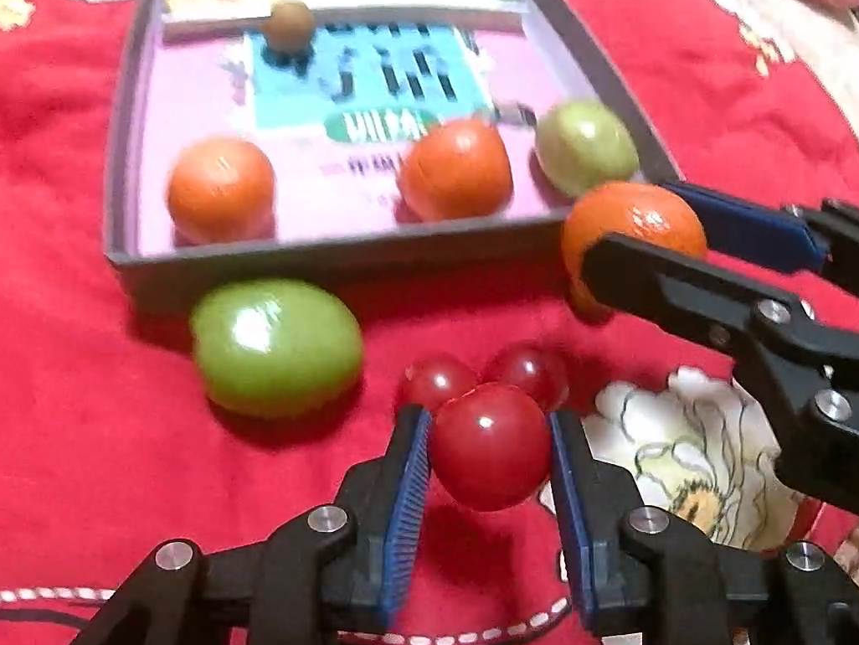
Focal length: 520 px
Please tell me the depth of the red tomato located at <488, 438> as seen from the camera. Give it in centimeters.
about 10.6 centimeters

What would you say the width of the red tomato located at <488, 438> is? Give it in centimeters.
about 2.8 centimeters

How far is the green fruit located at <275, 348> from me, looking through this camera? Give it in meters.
about 0.133 meters

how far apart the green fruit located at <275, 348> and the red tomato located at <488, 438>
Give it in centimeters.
about 6.7 centimeters

